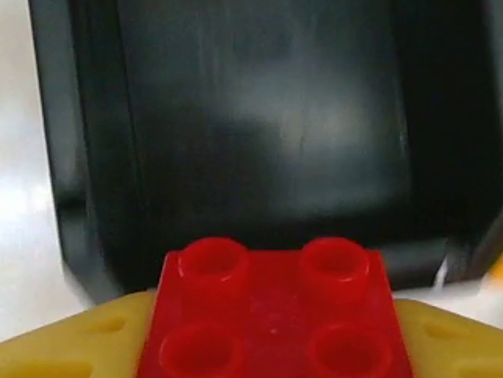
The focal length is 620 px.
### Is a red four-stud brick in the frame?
Yes.

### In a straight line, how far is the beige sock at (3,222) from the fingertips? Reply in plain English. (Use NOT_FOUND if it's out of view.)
NOT_FOUND

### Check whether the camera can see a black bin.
Yes.

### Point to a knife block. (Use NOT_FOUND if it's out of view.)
NOT_FOUND

